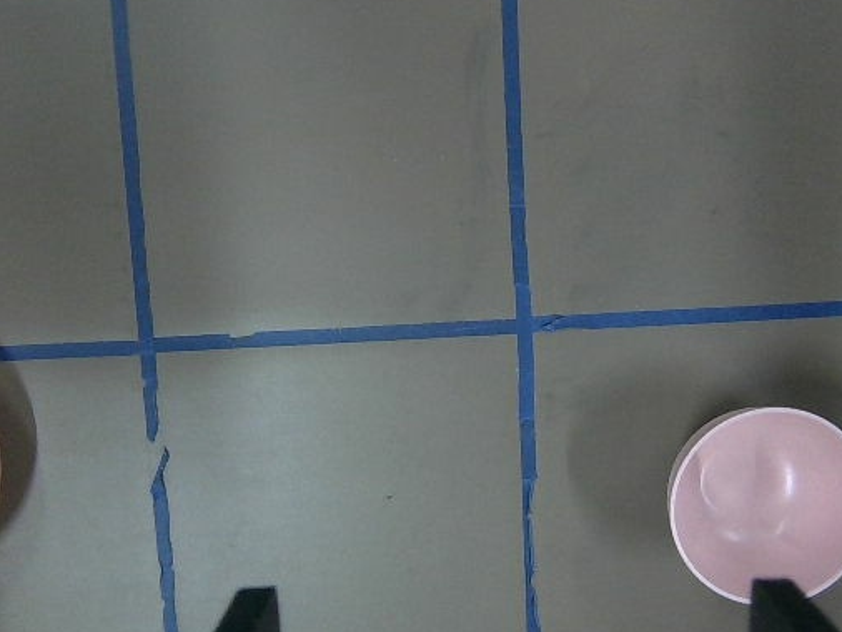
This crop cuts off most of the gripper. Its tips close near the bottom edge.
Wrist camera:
the bowl @ (771, 503) left or right of hand	right
the bowl @ (771, 503) ahead of fingertips along the gripper's pointing direction (inches)	13.0
